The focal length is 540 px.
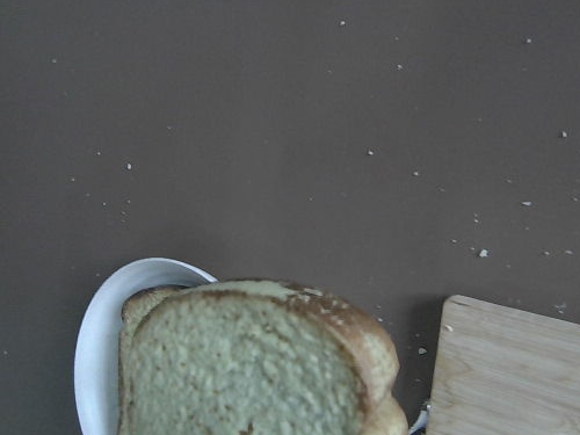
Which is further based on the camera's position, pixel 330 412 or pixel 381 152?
pixel 381 152

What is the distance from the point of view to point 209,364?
15.9 centimetres

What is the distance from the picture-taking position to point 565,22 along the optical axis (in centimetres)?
27.0

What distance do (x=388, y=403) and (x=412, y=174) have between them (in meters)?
0.190

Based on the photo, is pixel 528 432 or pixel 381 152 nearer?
pixel 528 432

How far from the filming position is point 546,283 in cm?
27.9

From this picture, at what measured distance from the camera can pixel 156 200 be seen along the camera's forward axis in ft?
1.432

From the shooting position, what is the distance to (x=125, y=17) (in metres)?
0.451

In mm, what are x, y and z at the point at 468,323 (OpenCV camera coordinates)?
(96, 57, 286)

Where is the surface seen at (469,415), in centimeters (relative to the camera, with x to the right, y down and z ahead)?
(9.6, 10.6, 28.7)

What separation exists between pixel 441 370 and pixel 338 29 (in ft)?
0.716

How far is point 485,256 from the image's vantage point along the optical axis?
0.296 meters

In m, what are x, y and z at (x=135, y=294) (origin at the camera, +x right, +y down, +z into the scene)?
(-0.118, 0.058, 0.420)

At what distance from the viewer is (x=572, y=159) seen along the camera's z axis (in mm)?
271

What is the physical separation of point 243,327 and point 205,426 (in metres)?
0.029

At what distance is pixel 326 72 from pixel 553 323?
202mm

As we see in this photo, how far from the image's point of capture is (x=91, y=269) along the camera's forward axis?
482mm

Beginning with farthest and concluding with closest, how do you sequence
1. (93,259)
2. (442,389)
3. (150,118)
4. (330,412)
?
(93,259) > (150,118) > (442,389) > (330,412)

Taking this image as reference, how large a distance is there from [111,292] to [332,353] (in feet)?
1.050

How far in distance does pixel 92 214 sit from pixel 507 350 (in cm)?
35.9

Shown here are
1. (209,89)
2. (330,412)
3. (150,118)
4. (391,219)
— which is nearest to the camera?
(330,412)

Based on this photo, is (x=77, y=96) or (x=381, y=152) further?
(x=77, y=96)

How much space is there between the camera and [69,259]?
1.635ft
